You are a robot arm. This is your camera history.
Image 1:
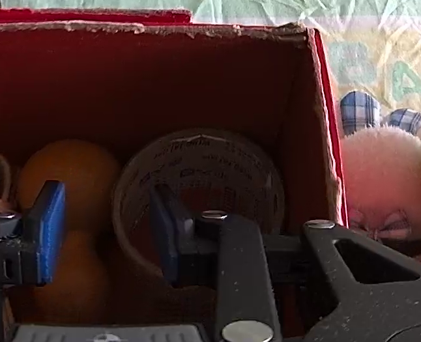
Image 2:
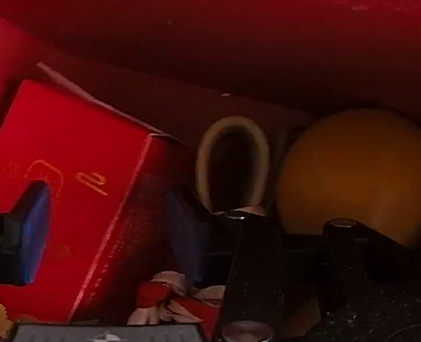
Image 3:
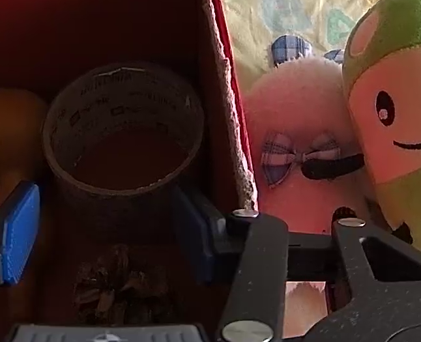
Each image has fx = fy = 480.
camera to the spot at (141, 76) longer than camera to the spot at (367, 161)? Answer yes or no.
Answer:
yes
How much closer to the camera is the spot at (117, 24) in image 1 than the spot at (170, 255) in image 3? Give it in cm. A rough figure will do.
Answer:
6 cm
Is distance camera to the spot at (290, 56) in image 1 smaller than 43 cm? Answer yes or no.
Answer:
yes
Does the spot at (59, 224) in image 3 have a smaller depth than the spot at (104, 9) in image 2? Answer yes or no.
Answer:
no
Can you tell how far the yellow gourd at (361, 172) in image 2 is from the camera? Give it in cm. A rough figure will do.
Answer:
~14 cm
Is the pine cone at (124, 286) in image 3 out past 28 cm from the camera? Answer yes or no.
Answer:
no
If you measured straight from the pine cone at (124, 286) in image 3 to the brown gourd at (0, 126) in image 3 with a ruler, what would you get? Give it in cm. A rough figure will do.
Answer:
~11 cm
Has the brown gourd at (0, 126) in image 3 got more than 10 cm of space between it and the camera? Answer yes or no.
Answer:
yes
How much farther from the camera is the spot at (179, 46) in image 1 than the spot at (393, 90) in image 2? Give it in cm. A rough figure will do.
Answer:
6 cm
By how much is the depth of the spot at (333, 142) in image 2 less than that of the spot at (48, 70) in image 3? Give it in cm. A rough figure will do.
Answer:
10 cm
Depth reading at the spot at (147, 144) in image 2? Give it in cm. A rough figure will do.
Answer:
~18 cm
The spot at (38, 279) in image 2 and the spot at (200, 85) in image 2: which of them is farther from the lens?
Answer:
the spot at (200, 85) in image 2
